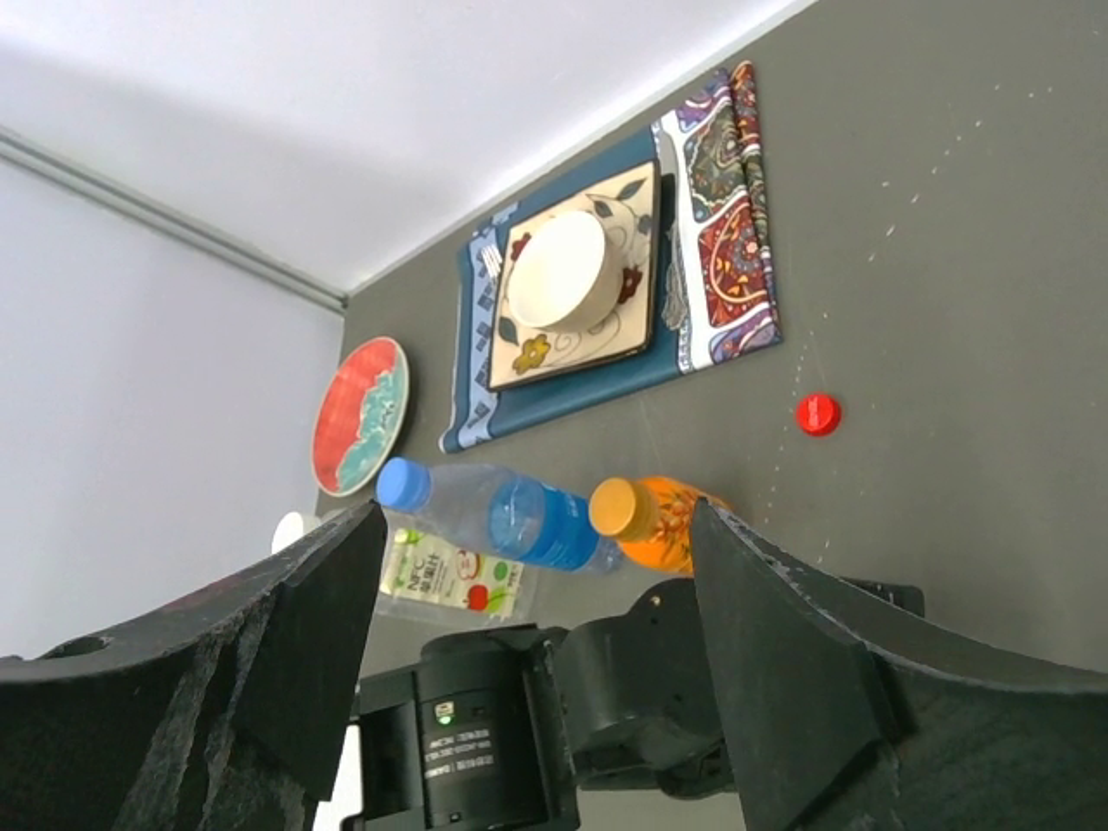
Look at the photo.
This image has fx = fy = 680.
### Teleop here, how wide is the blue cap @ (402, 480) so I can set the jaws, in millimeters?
About 36 millimeters, judging by the image.

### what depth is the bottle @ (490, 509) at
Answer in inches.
That's 18.4 inches.

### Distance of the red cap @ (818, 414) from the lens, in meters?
Somewhere near 0.477 meters.

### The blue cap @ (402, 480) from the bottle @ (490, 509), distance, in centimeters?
It comes to 6.9 centimeters.

